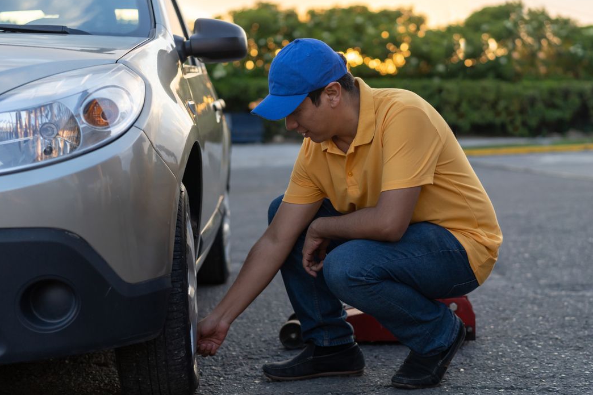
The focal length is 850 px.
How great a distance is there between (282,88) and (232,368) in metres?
1.04

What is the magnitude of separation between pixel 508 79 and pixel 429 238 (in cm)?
1760

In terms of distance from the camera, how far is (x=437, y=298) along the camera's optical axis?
2.73 metres

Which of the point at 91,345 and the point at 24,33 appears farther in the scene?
the point at 24,33

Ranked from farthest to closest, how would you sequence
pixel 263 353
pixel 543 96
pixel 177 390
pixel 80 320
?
pixel 543 96 → pixel 263 353 → pixel 177 390 → pixel 80 320

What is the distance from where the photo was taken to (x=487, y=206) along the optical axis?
8.92 feet

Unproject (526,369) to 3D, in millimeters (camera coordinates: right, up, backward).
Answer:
(776, -579, -2836)

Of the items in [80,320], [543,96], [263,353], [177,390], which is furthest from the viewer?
[543,96]

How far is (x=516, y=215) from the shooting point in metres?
6.53

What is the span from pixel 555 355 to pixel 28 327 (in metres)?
1.85

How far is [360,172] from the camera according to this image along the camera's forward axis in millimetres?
2639

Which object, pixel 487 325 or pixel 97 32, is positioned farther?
pixel 487 325

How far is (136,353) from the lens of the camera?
2.36 m

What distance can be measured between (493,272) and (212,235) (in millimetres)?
1770

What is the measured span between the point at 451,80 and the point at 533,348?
16656 mm

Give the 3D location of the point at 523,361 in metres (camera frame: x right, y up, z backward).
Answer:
(0.79, -0.57, -2.93)

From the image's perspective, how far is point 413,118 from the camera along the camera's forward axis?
2.53 metres

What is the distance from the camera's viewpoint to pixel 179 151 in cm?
234

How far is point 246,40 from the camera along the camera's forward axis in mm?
3263

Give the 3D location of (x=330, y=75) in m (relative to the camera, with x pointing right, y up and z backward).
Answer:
(0.10, 0.36, -2.51)

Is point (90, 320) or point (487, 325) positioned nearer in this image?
point (90, 320)

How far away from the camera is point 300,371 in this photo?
2810 millimetres

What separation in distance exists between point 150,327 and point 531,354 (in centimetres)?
150
